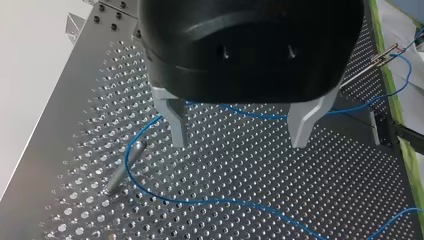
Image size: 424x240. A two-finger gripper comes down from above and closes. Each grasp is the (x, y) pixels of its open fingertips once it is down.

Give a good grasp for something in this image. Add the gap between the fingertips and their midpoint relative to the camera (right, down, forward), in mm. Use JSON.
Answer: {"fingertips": [[115, 157], [149, 161]], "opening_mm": 34, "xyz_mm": [-83, 30, 307]}

